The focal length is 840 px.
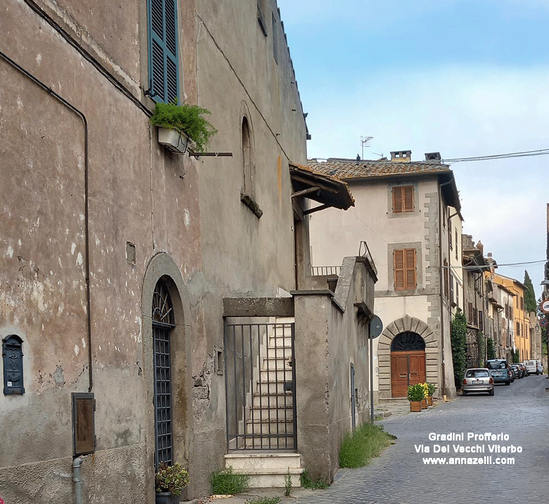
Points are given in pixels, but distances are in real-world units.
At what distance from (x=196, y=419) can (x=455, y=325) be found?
31.7 meters

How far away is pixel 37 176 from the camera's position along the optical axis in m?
6.06

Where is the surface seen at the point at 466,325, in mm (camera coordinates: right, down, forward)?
(9768, 3734, 42781)

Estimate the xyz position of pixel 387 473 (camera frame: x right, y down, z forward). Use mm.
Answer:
(1622, 3181, 12117)

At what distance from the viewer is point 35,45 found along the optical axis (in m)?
6.10

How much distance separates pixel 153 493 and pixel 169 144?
11.7 ft

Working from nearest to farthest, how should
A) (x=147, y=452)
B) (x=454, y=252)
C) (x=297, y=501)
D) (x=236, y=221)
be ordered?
(x=147, y=452) < (x=297, y=501) < (x=236, y=221) < (x=454, y=252)

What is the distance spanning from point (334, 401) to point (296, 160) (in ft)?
30.0

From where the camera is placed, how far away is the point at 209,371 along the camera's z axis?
1044 cm

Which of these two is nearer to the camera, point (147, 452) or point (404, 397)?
point (147, 452)

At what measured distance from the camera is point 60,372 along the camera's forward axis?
20.6 feet

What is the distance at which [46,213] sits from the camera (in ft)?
20.2

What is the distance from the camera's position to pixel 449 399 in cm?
3578

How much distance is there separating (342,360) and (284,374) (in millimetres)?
1077

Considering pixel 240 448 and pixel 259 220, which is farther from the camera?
pixel 259 220

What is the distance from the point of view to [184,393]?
370 inches

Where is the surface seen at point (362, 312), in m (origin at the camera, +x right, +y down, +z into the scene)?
(1.70, 1.18, 16.41)

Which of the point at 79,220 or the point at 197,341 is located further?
the point at 197,341

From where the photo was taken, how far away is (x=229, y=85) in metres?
12.3

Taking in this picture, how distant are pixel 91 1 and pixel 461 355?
1362 inches

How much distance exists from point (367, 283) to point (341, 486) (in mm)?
6869

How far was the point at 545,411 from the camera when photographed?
25516 mm

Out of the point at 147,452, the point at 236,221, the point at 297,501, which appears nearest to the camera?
the point at 147,452
